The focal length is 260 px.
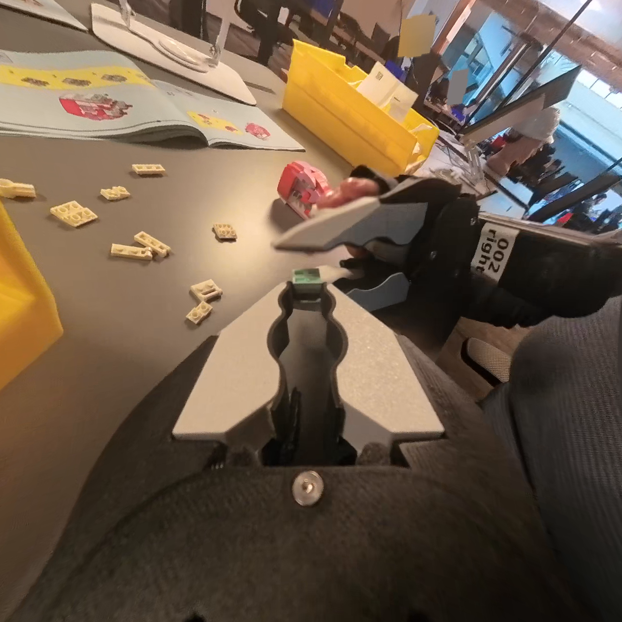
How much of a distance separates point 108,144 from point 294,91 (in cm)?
40.9

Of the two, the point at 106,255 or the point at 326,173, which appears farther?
the point at 326,173

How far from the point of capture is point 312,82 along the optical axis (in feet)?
1.540

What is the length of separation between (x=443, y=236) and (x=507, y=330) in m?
2.375

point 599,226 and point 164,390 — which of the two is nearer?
point 164,390

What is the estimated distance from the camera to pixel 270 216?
0.280 m

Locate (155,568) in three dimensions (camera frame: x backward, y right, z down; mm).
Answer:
(-41, -24, 40)

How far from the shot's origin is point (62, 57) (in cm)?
25.9

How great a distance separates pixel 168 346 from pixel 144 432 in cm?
9.8

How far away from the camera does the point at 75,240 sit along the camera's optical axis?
6.43 inches

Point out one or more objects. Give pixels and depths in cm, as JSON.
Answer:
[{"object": "open booklet", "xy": [101, 111], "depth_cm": 24.2}, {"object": "small green brick", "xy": [306, 277], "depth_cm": 14.6}, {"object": "red-pink model", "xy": [301, 193], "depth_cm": 29.0}, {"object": "yellow bin", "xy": [343, 111], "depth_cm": 46.9}]

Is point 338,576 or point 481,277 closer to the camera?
point 338,576

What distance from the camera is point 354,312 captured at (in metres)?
0.108

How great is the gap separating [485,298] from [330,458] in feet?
0.795

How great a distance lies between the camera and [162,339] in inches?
5.97

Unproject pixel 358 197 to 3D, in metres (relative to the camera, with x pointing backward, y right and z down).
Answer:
(-0.186, 0.034, -0.081)

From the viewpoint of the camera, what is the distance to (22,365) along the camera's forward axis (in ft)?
0.310

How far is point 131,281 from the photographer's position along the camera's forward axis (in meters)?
0.164
